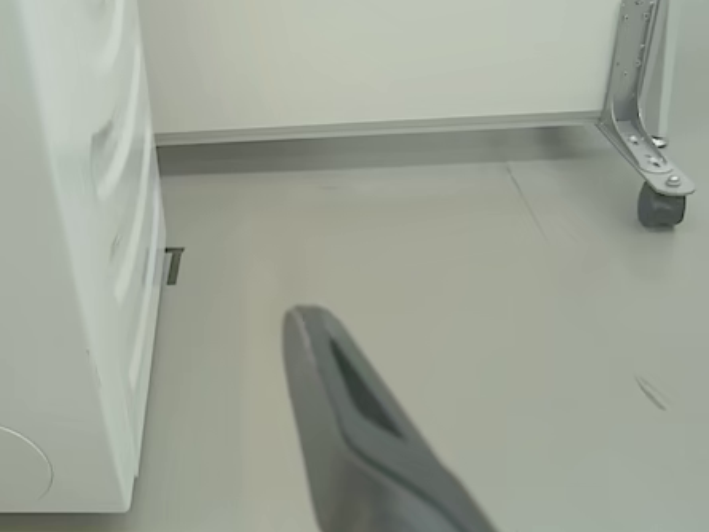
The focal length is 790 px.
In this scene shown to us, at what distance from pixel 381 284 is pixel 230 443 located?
28.8cm

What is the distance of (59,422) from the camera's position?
531 mm

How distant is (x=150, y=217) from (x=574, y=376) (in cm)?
43.1

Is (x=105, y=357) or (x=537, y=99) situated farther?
(x=537, y=99)

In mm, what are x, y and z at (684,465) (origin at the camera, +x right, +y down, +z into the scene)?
(242, 154, 686)

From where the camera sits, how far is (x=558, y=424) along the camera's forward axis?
0.722 metres

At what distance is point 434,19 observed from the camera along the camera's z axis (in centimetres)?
103.6

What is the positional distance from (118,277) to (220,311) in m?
0.261

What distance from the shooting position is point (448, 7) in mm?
1031

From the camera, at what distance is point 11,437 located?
53.3 centimetres

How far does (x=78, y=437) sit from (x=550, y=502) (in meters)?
0.358

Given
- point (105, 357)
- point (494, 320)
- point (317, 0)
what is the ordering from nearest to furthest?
point (105, 357) → point (494, 320) → point (317, 0)

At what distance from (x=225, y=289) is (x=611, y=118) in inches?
20.64

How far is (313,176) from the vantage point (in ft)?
3.724

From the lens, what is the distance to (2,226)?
440mm

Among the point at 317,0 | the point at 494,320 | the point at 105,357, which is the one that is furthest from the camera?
the point at 317,0

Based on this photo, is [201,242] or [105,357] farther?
[201,242]

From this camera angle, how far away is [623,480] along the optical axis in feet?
2.203

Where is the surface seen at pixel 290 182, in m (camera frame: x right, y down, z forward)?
(-0.089, -0.117, 1.118)

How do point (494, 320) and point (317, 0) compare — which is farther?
point (317, 0)

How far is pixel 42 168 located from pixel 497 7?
74.2 cm

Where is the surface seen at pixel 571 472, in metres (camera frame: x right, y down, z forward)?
(0.162, 0.162, 0.677)

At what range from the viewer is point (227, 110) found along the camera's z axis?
1.050 meters
